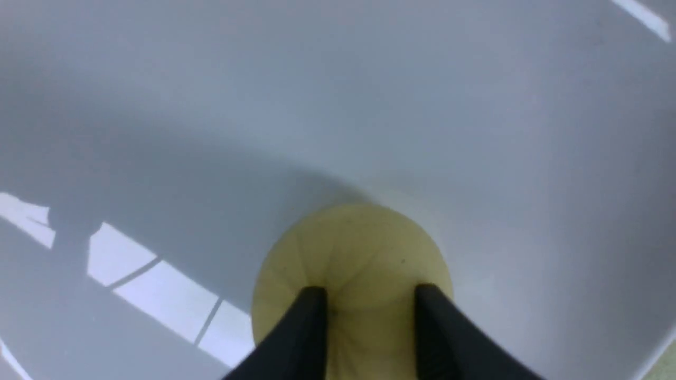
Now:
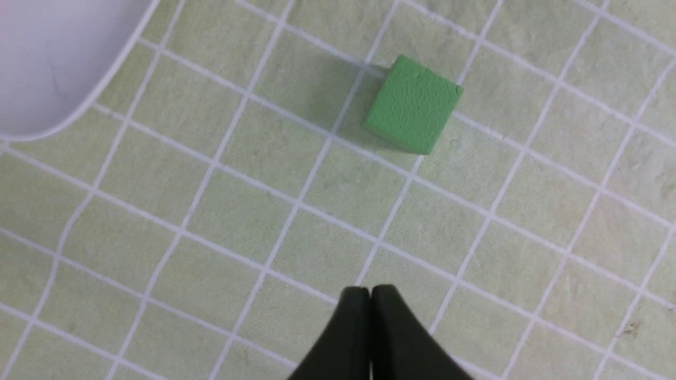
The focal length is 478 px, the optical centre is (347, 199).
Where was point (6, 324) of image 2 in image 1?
out of view
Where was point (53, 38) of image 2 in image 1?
out of view
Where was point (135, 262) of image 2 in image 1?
out of view
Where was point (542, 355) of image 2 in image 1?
out of view
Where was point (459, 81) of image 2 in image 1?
out of view
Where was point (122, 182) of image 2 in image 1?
out of view
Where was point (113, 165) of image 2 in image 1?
out of view
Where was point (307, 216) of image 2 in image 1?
out of view
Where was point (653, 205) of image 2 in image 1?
out of view
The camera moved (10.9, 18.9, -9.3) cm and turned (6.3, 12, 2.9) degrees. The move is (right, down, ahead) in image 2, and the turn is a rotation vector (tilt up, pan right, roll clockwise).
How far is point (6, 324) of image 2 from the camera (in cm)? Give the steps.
Match in image 1: out of view, so can't triangulate
Depth by eye: about 25.8 cm
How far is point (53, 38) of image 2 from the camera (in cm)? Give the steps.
Match in image 1: out of view, so can't triangulate
Depth by eye: about 24.3 cm
